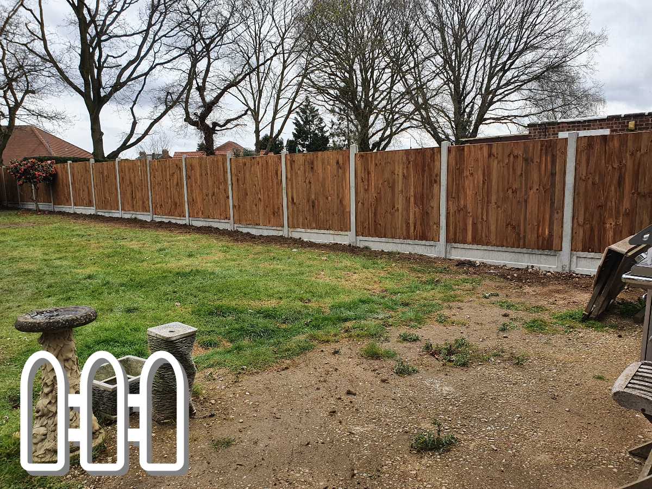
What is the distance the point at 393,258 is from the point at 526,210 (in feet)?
7.99

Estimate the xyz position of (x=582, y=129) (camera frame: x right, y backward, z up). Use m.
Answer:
(6.87, -12.45, 3.10)

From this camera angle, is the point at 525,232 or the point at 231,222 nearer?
the point at 525,232

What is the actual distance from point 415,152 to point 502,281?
2930mm

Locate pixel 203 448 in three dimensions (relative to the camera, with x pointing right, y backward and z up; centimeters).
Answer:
(-76, -287, -126)

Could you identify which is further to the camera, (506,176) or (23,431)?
(506,176)

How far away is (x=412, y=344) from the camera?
4492 mm

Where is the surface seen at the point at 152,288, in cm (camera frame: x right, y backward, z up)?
(-249, -666, -63)

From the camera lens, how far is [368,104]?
2100 centimetres

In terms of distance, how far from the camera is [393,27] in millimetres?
20406

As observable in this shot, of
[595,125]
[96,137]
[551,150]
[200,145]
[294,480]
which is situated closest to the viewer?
[294,480]

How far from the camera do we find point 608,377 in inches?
145

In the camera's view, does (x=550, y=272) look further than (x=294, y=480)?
Yes

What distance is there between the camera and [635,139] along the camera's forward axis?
6.30 m

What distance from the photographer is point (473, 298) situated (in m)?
6.05

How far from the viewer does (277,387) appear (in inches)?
145

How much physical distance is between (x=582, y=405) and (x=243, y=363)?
2.67 meters

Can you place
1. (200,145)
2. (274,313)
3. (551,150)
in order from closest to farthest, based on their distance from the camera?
(274,313), (551,150), (200,145)

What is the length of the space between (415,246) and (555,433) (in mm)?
5939

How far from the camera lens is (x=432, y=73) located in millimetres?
21797

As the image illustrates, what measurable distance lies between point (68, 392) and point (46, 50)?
26108 mm

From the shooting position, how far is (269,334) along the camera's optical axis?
4805 millimetres

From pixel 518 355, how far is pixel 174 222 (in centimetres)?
1210
